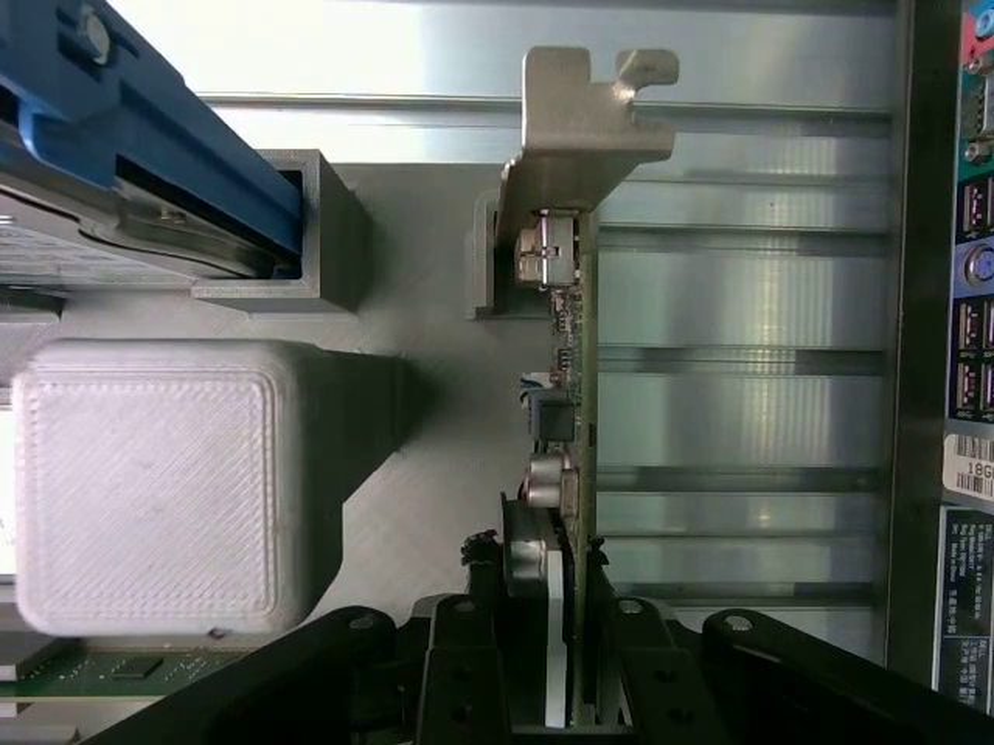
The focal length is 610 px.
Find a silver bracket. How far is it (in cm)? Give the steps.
Location: (584, 140)
Edge pixels: (524, 145), (669, 153)
Size in the image = sqrt((669 - 524)**2 + (153 - 145)**2) = 145 px
Real size ~ 1.9 cm
Depth = focal length * real size / size in the image = 610 * 1.9 / 145 = 8.0 cm
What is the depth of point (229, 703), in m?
0.080
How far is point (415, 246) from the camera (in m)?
0.195
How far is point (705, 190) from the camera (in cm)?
19.9
